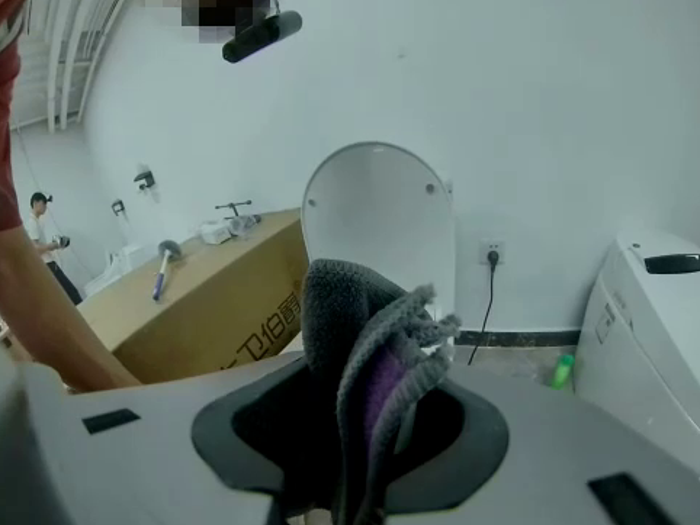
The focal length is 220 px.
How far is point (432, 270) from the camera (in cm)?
45.7
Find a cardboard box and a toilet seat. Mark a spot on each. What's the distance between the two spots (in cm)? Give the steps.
Cardboard box: pixel (227, 311), depth ≈ 44.3 cm
Toilet seat: pixel (375, 205), depth ≈ 46.0 cm
Offset in the image plane ≈ 40.6 cm
Depth offset = 46.0 - 44.3 = 1.7 cm
Straight-line distance = sqrt(offset in the image plane^2 + depth offset^2) = sqrt(40.6^2 + 1.7^2) = 40.6 cm
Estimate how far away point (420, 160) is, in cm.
39.1
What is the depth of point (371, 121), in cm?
58.2
